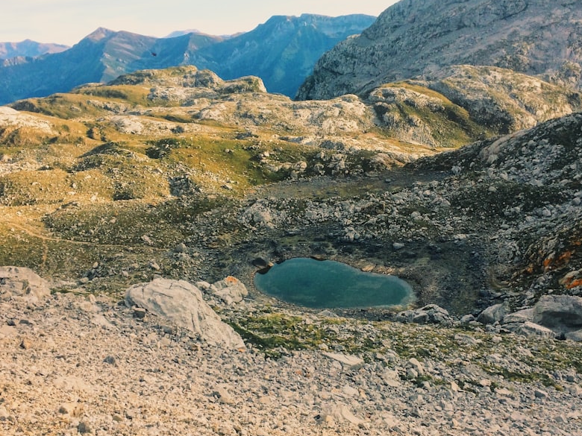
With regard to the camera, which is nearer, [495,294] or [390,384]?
[390,384]

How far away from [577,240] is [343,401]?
94.9ft

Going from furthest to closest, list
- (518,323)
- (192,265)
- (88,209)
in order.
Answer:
(88,209) → (192,265) → (518,323)

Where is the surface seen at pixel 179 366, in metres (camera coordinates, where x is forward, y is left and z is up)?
(22.07, 5.36, -7.16)

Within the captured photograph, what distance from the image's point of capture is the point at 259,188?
78.7 m

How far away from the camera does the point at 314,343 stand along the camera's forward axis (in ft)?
86.1

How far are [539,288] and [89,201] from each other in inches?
2316

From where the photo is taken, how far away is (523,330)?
29653 millimetres

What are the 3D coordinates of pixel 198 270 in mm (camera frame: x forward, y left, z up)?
(49970, 10068, -5807)

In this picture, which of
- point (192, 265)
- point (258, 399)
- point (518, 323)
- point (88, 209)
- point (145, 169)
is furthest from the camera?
point (145, 169)

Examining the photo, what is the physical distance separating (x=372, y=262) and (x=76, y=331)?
33684 mm

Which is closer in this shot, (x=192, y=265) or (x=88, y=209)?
(x=192, y=265)

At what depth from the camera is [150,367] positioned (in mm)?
21507

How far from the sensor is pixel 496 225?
53.1 metres

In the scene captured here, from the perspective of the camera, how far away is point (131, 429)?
52.9 feet

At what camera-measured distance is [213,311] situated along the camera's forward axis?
92.4ft

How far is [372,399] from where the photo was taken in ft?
69.7

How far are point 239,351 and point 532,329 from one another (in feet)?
63.7

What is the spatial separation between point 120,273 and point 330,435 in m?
34.1

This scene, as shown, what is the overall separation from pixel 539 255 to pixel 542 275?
3.33 meters

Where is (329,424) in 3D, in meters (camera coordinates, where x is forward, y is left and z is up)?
(18.66, -1.60, -8.52)

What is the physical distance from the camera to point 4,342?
21.1 m
